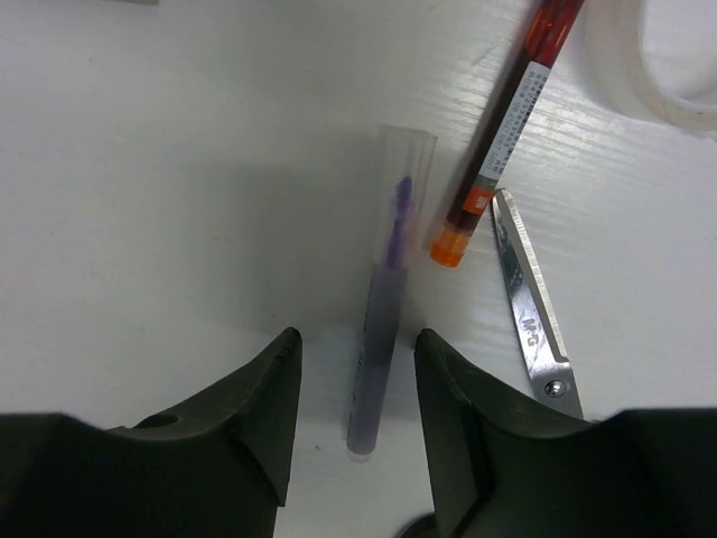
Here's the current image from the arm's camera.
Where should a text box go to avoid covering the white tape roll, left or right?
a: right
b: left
b: left

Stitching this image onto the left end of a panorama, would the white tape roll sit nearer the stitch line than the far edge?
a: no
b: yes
b: yes

